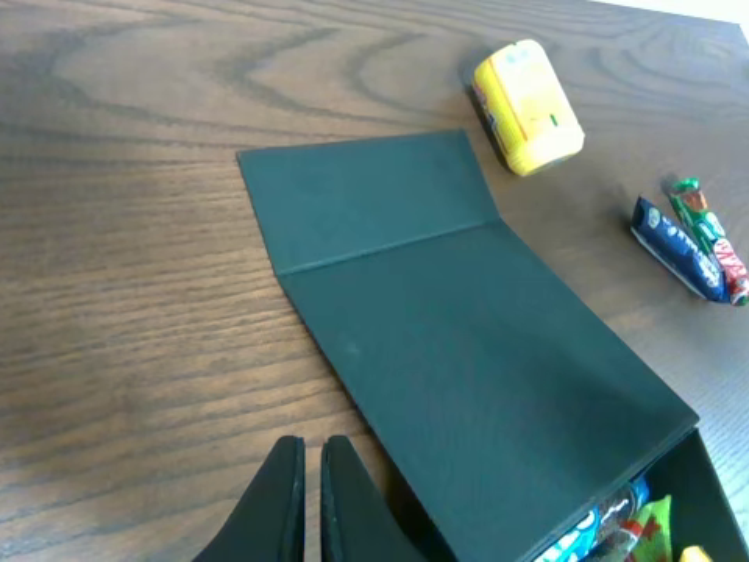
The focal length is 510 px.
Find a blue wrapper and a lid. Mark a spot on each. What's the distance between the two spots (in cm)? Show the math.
Blue wrapper: at (665, 239), depth ≈ 46.6 cm
Lid: at (518, 411), depth ≈ 26.7 cm
Offset across the image ≈ 24.4 cm
Depth offset = 46.6 - 26.7 = 19.9 cm
Straight-line distance = sqrt(offset across the image^2 + depth offset^2) = sqrt(24.4^2 + 19.9^2) = 31.5 cm
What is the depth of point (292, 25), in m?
0.350
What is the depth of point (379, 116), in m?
0.365
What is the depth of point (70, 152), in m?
0.256
